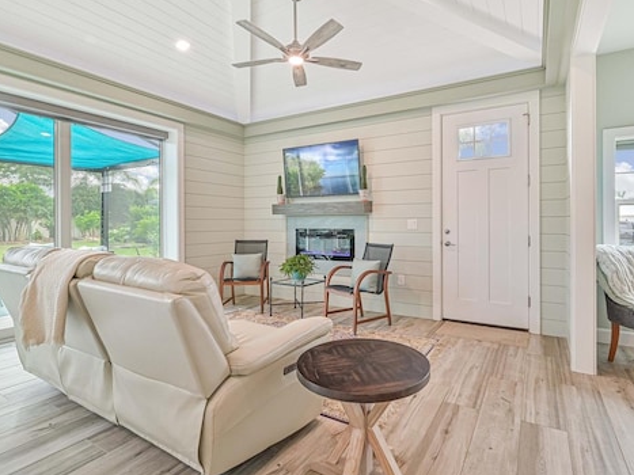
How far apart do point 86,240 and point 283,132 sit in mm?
2800

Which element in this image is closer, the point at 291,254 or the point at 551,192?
the point at 551,192

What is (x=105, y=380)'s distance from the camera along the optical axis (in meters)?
2.06

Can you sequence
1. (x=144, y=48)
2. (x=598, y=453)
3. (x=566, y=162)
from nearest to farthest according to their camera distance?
(x=598, y=453), (x=566, y=162), (x=144, y=48)

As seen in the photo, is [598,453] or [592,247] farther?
[592,247]

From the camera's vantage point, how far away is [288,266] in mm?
3997

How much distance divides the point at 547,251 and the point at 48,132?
5196 mm

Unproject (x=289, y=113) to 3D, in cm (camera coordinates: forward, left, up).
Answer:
(499, 36, 177)

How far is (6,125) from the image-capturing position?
11.6ft

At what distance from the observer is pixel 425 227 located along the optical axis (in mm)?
4090

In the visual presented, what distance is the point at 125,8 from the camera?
3.35m

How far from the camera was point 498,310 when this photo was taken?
365 cm

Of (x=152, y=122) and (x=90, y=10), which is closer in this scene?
(x=90, y=10)

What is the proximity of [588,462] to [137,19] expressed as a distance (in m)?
4.75

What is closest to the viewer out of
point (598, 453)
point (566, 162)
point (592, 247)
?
point (598, 453)

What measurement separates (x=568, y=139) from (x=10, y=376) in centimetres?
495

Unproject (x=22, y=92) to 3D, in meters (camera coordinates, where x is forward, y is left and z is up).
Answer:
(3.42, 2.69, 1.34)

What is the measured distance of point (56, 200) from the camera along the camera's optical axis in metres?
3.85

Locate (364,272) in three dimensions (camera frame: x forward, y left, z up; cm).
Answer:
(376, -53, -37)

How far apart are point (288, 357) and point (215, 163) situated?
4050mm

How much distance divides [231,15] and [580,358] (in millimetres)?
4606

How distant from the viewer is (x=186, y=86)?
450 cm

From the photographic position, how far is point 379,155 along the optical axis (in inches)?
173
